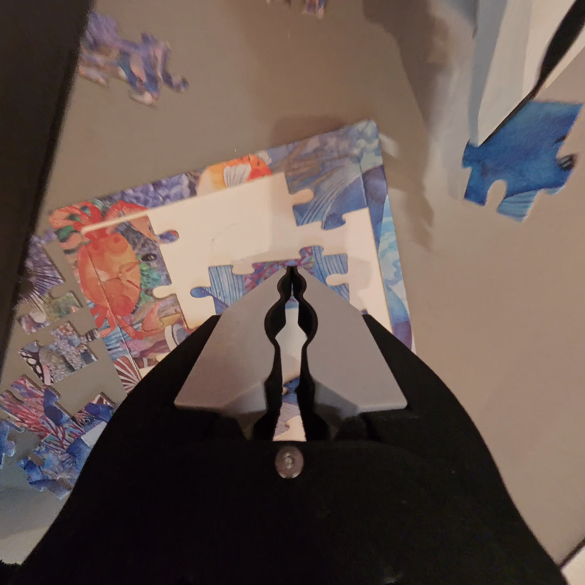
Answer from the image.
1. how far away is the spot at pixel (359, 380) from the camera in this shot
I need it in millimeters. Use a full sentence.
The depth at the spot at pixel (359, 380) is 70mm.
2. how far away is the spot at pixel (253, 48) from the camera in this shot
I need it in millimeters. Use a full sentence.
The depth at the spot at pixel (253, 48) is 143mm.
3. how far away is the spot at pixel (386, 333) from the camera in this shot
I need it in millimeters. Use a full sentence.
The depth at the spot at pixel (386, 333) is 87mm.
4. how far away is the spot at pixel (227, 397) from the camera in this shot
I need it in millimeters. Use a full sentence.
The depth at the spot at pixel (227, 397) is 65mm.
